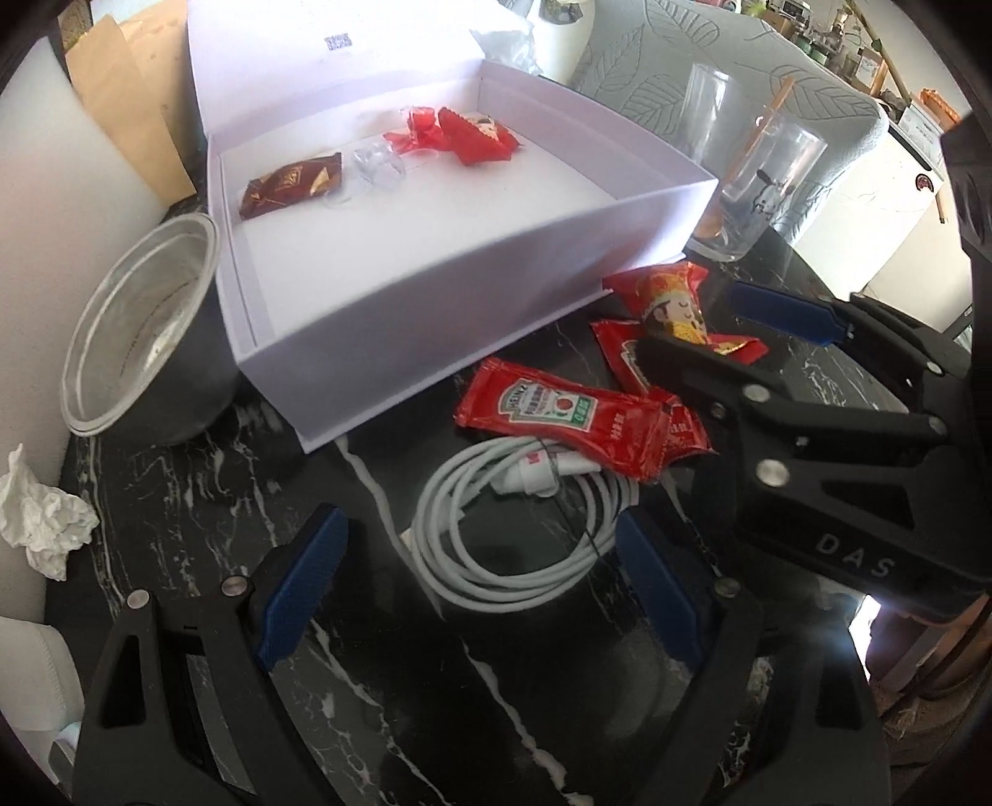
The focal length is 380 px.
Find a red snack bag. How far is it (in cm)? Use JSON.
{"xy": [618, 429], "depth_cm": 12.7}
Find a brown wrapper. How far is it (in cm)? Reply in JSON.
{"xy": [304, 180], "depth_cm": 19.1}
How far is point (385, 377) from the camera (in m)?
0.13
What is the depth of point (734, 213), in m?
0.16
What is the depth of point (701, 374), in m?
0.10
